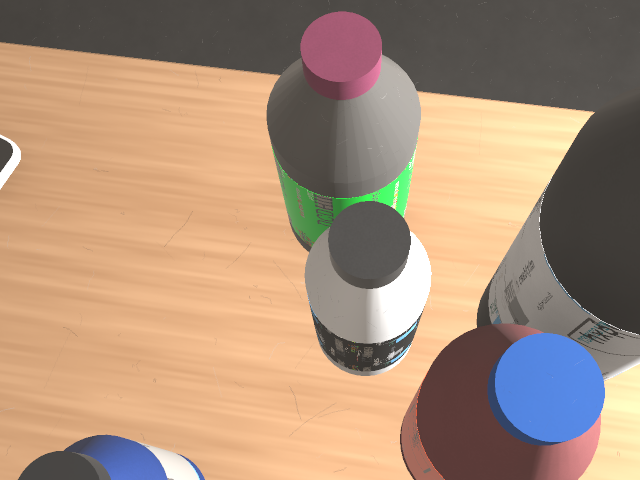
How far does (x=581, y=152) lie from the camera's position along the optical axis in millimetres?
234

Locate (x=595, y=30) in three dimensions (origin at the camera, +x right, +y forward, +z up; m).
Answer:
(0.461, 1.285, 0.351)

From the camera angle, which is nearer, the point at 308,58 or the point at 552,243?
the point at 552,243

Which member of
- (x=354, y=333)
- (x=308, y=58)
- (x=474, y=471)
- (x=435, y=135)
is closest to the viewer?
(x=474, y=471)

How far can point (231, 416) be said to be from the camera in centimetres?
40.1

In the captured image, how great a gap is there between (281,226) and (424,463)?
0.577ft

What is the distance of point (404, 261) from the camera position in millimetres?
274

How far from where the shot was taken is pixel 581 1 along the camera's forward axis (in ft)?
4.28

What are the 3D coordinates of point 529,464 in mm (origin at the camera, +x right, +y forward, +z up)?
(65, 237, -69)

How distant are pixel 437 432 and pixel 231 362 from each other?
0.18 meters

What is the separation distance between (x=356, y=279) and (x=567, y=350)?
3.32 inches

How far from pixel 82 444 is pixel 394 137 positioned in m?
0.17

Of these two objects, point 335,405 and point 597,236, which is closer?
point 597,236

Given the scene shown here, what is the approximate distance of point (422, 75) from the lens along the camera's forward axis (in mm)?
1271

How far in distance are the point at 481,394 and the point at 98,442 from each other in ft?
0.49

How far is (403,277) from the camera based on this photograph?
0.29m

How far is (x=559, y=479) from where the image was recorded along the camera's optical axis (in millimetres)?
249

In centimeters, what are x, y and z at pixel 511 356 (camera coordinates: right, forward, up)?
(5.4, 21.5, -3.3)

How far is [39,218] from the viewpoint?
1.454ft

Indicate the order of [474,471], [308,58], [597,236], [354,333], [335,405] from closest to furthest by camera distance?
1. [597,236]
2. [474,471]
3. [308,58]
4. [354,333]
5. [335,405]

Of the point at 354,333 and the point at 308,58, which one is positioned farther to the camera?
the point at 354,333

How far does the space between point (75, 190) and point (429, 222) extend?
0.676 feet

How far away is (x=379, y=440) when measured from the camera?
394 mm
